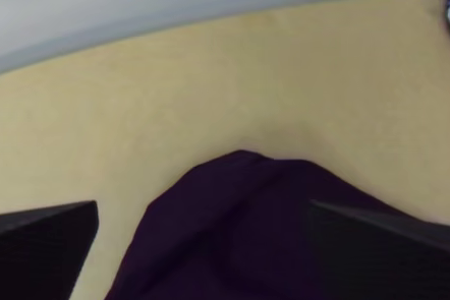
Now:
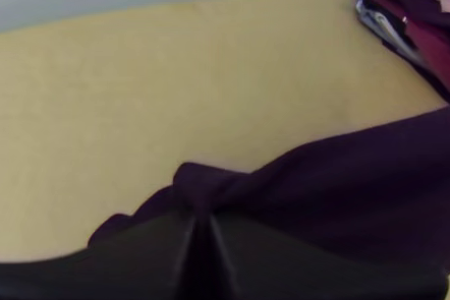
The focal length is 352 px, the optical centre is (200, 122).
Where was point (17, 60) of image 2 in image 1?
[58, 100]
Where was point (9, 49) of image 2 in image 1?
[47, 84]
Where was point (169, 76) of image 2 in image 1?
[241, 121]
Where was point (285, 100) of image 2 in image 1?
[372, 147]
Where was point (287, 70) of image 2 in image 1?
[375, 106]
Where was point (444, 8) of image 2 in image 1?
out of view
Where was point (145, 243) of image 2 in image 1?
on the gripper
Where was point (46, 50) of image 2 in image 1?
[91, 86]
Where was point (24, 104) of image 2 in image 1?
[71, 161]
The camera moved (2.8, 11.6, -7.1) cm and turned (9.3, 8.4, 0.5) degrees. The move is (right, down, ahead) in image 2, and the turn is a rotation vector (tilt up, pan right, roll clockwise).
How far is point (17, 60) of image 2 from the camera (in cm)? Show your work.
In image 1: (58, 100)
Lens distortion: too large to triangulate
Estimated depth ≈ 41.1 cm
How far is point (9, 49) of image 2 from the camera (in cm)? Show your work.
In image 1: (47, 84)
Lens distortion: too large to triangulate
Estimated depth ≈ 41.8 cm
